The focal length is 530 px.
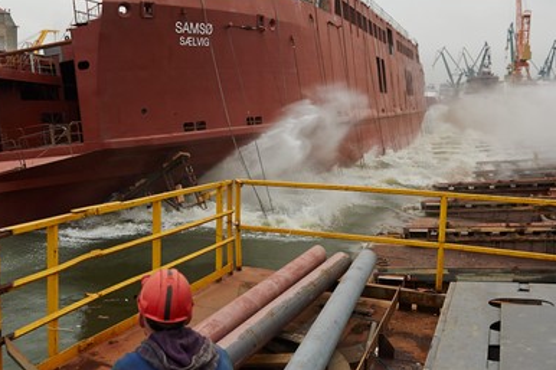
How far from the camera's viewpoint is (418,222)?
10285 millimetres

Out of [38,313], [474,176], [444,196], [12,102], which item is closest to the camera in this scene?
[444,196]

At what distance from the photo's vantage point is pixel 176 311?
5.23 ft

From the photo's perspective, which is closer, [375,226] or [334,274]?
[334,274]

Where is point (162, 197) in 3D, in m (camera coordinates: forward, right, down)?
(4.32, -0.97, 0.11)

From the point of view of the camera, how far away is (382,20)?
27753 mm

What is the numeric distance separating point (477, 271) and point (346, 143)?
43.5 feet

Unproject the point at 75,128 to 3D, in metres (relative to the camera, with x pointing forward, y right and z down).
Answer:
(13.88, -5.50, -1.53)

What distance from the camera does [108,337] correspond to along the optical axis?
4.00 m

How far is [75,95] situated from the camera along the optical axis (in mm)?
14745

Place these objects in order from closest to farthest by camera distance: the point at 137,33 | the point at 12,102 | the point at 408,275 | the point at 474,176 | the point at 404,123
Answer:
the point at 408,275
the point at 137,33
the point at 12,102
the point at 474,176
the point at 404,123

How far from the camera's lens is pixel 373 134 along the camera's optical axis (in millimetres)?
23042

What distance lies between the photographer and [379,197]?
17313 millimetres

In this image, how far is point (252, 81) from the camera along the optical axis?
44.6 ft

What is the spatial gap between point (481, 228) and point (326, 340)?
244 inches

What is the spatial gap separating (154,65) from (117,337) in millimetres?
8413

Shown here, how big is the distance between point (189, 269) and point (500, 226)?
5539 mm

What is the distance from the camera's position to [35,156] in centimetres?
1121

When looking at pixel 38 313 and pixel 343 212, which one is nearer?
pixel 38 313

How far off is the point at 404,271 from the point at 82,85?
25.9ft

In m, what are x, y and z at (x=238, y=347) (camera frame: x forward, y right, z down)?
(3.35, -0.25, 1.02)

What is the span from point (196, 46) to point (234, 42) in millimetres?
1278

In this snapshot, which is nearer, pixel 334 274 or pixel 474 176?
pixel 334 274
